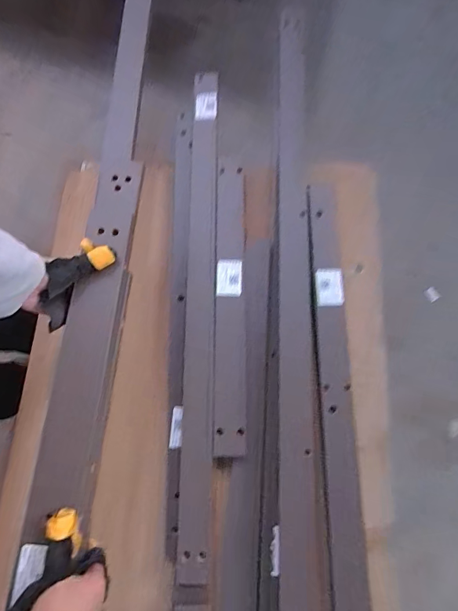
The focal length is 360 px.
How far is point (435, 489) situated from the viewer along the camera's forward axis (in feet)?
2.659

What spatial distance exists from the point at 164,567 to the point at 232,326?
1.196ft

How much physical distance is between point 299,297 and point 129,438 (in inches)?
14.19

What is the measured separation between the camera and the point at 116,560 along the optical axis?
1.757 ft

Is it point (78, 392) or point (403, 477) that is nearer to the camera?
point (78, 392)

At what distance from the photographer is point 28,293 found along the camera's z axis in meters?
0.430

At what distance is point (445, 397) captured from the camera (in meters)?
0.803

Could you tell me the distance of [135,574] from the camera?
0.523 meters

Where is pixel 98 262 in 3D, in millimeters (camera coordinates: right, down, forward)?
(-169, -55, 471)

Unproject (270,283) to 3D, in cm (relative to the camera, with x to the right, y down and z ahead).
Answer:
(7.2, -3.8, 63.5)

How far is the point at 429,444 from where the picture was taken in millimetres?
801

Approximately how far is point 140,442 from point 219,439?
12.8cm

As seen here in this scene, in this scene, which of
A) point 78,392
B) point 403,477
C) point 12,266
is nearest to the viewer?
point 12,266

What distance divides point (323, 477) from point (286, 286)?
0.303m

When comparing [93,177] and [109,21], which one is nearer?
[93,177]

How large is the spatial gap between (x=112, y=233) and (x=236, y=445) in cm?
35.9

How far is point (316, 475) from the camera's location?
546 millimetres

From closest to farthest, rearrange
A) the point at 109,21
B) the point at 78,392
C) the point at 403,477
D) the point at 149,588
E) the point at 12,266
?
the point at 12,266 → the point at 78,392 → the point at 149,588 → the point at 403,477 → the point at 109,21

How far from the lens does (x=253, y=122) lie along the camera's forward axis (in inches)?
41.07

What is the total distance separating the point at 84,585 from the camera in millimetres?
376

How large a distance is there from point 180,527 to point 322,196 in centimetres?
57.1

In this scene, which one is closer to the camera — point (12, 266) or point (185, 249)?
point (12, 266)

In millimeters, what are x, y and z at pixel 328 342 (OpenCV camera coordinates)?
(162, 61, 593)
